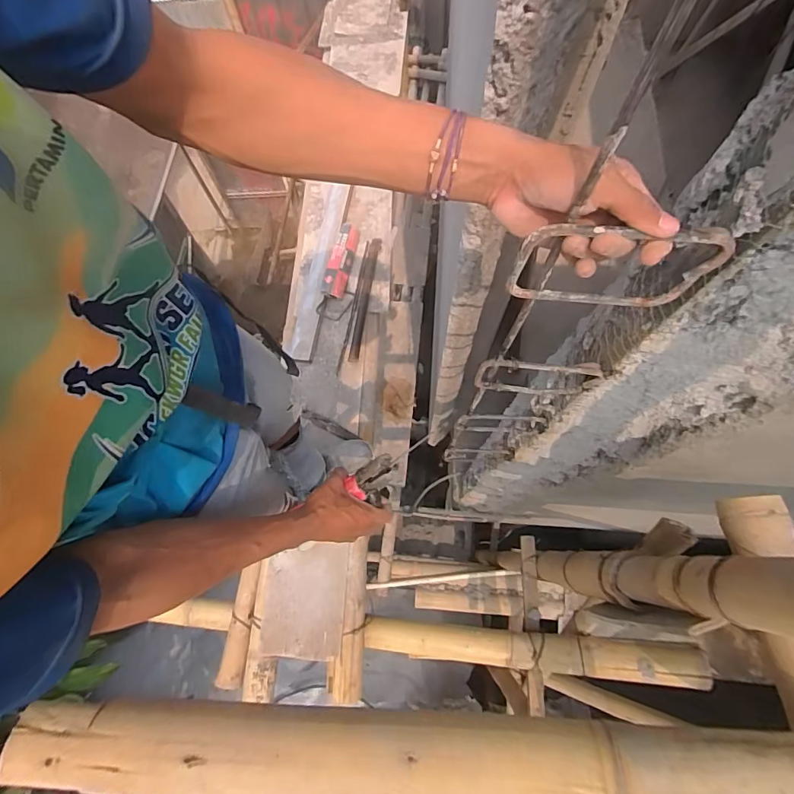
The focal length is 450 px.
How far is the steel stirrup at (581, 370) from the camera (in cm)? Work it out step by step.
Edges: (478, 369), (602, 378)
Actual size ≈ 15.8 cm
Apparent size = √((602 - 478)² + (378 - 369)²) = 124 px
Depth = focal length · actual size / apparent size = 450 · 15.8 / 124 = 57.3 cm
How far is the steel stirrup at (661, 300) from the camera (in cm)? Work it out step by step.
Edges: (517, 255), (726, 262)
Actual size ≈ 16.3 cm
Apparent size = √((726 - 517)² + (262 - 255)²) = 209 px
Depth = focal length · actual size / apparent size = 450 · 16.3 / 209 = 35.1 cm
